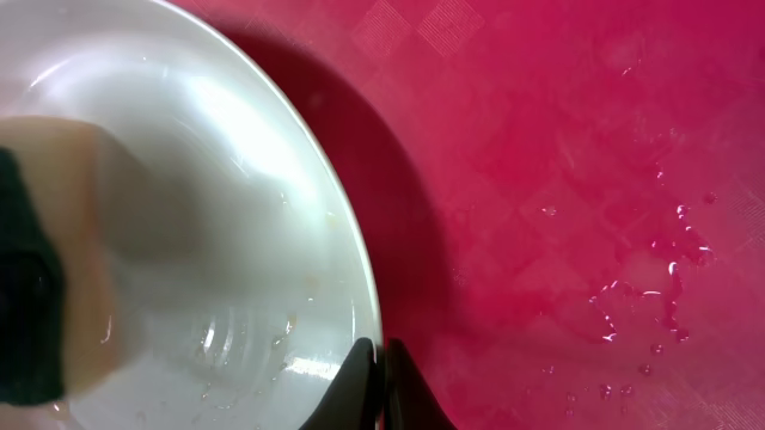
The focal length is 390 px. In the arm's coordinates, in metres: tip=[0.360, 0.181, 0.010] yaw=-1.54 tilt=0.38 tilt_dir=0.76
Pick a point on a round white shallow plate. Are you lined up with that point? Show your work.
Round white shallow plate: pixel (243, 274)
Where the gripper would land: (392, 329)
Error right in the image ≈ -0.047 m
Error up in the image ≈ 0.012 m
Image right, in the arm's axes = (cos(yaw), sin(yaw)) = (cos(-1.54), sin(-1.54)) = (0.031, -1.000)
Image up, in the arm's axes = (-sin(yaw), cos(yaw)) = (1.000, 0.031)
Move = error right × image right + error up × image up = -0.047 × (0.031, -1.000) + 0.012 × (1.000, 0.031) = (0.011, 0.047) m
Target = tip + move = (0.360, 0.181) + (0.011, 0.047) = (0.371, 0.228) m
Distance to move = √(0.011² + 0.047²) = 0.048 m
Lined up (within 0.02 m)? 0.048 ≥ 0.02, so no
